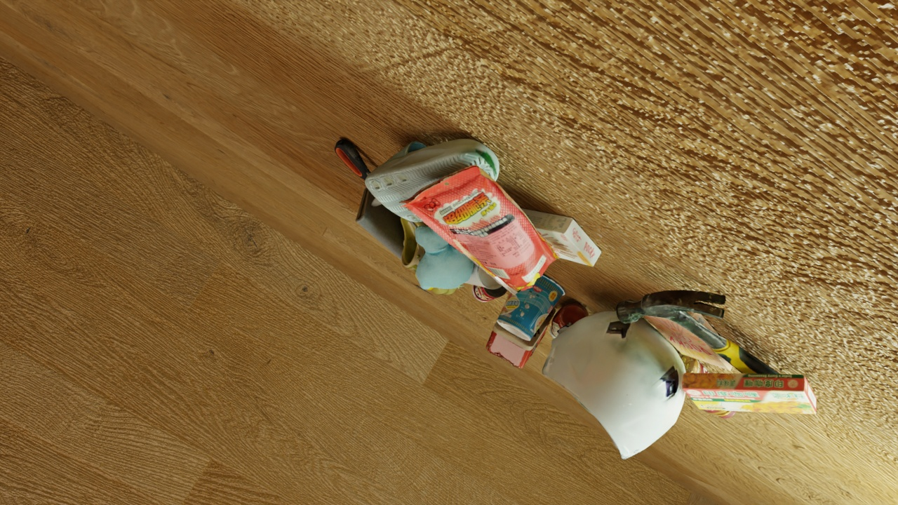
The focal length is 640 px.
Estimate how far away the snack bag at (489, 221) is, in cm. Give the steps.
Edges: (436, 182), (541, 275)
Real size ≈ 17.9 cm
Size in pixels = sqrt((541 - 436)^2 + (275 - 182)^2) = 140 px
Depth = focal length * real size / size in pixels = 640 * 17.9 / 140 = 81.8 cm
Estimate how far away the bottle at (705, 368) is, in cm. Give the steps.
Edges: (694, 358), (723, 418)
Real size ≈ 11.6 cm
Size in pixels = sqrt((723 - 694)^2 + (418 - 358)^2) = 67 px
Depth = focal length * real size / size in pixels = 640 * 11.6 / 67 = 110.8 cm
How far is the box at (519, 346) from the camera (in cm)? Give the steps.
Edges: (552, 308), (519, 368)
Real size ≈ 13.6 cm
Size in pixels = sqrt((552 - 519)^2 + (368 - 308)^2) = 68 px
Depth = focal length * real size / size in pixels = 640 * 13.6 / 68 = 128.0 cm
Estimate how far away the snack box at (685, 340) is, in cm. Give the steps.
Edges: (647, 315), (724, 373)
Real size ≈ 14.1 cm
Size in pixels = sqrt((724 - 647)^2 + (373 - 315)^2) = 96 px
Depth = focal length * real size / size in pixels = 640 * 14.1 / 96 = 94.0 cm
